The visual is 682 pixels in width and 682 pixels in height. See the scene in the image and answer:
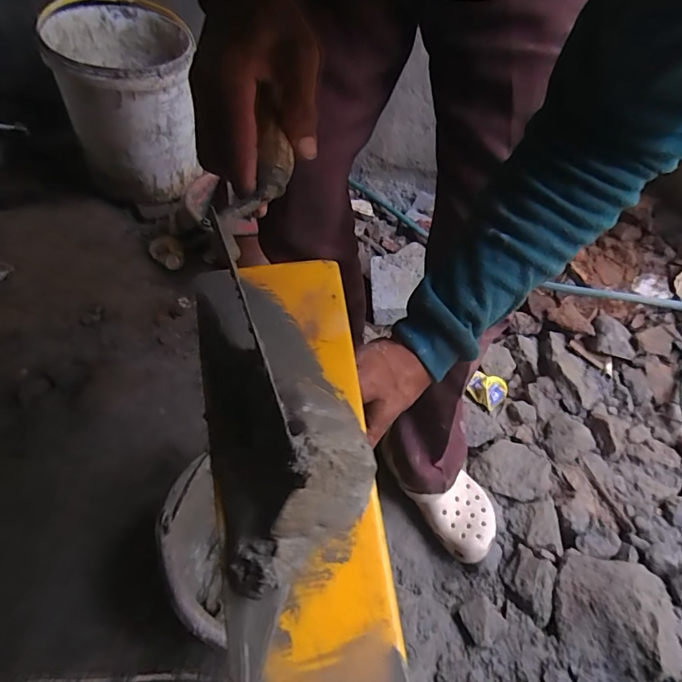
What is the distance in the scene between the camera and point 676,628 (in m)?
0.674

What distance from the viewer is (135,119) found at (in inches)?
38.06

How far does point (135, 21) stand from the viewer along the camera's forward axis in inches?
40.78

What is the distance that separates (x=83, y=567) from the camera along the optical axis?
2.233 ft

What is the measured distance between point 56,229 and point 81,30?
0.463 meters

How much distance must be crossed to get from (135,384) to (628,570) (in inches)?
34.69

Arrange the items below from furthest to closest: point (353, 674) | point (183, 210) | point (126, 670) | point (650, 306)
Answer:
point (183, 210), point (650, 306), point (126, 670), point (353, 674)

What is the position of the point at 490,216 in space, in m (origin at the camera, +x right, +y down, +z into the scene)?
(0.117, -0.098, 0.343)

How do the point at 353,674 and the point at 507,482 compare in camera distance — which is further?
the point at 507,482

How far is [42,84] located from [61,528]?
1121mm

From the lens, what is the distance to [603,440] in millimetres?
885

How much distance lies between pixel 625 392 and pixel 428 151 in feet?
2.865

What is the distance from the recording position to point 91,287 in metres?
1.027

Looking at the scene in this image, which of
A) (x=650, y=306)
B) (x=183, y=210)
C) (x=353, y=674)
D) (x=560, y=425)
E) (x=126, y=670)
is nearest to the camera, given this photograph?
(x=353, y=674)

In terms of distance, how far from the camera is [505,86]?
44.2 cm

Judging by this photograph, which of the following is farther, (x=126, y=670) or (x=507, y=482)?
(x=507, y=482)

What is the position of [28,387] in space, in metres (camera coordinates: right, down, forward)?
(-0.570, 0.080, 0.855)

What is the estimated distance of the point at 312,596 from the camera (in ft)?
0.802

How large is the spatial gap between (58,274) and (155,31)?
0.633 meters

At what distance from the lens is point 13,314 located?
0.973m

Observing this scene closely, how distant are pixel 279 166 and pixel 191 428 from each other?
0.669 metres

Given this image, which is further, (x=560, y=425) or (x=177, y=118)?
(x=177, y=118)

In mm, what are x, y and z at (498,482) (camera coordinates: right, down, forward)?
(287, 252, 831)
